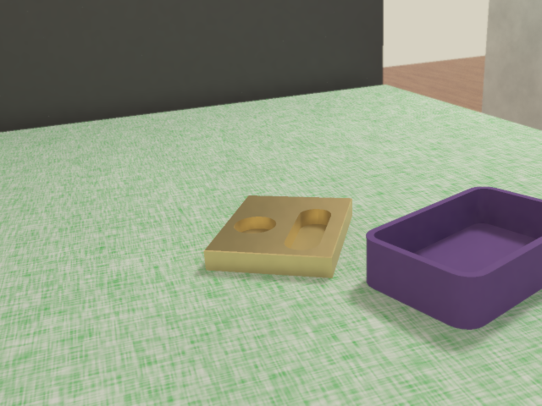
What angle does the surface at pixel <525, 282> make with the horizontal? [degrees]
90°

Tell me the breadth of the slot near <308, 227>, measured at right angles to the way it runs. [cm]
2 cm

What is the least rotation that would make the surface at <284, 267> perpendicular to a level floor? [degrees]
0°

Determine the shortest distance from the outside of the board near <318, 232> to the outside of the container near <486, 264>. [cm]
2 cm

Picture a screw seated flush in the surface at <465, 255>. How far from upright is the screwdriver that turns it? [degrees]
0°

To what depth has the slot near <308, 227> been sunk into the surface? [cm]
1 cm

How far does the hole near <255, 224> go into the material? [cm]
1 cm

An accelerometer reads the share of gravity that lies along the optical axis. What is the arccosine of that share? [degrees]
69°

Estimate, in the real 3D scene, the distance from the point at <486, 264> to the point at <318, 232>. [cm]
11 cm

